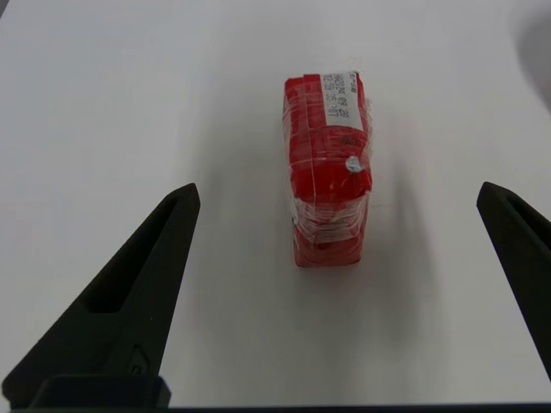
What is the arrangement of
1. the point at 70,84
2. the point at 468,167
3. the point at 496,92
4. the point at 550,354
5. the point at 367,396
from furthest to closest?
1. the point at 70,84
2. the point at 496,92
3. the point at 468,167
4. the point at 367,396
5. the point at 550,354

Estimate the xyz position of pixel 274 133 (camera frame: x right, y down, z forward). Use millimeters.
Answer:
(0, -44, 226)

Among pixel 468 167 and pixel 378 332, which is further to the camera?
pixel 468 167

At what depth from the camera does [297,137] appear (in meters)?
0.120

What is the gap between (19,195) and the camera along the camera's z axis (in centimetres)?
22.7

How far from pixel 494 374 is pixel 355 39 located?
0.219 m

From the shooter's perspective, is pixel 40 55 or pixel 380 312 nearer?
pixel 380 312

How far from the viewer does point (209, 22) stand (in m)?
0.274

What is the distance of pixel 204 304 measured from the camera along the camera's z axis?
0.614 ft

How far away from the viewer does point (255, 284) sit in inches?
7.41

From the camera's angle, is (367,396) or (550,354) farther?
(367,396)

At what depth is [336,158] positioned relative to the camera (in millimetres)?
113

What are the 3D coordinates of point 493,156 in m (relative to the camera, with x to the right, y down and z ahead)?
(0.127, -0.029, 0.202)

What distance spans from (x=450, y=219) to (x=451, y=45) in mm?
131

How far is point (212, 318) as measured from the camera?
0.602ft

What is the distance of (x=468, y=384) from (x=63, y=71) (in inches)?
12.08

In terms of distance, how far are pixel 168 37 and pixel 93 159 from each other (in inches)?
4.12

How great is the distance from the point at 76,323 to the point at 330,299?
0.127 m

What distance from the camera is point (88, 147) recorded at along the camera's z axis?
0.237 m

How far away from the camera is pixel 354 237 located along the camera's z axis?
5.59 inches

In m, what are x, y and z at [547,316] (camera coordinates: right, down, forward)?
(0.065, 0.026, 0.081)

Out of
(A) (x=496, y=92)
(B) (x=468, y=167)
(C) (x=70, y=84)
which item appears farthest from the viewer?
(C) (x=70, y=84)

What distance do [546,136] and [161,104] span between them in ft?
0.781
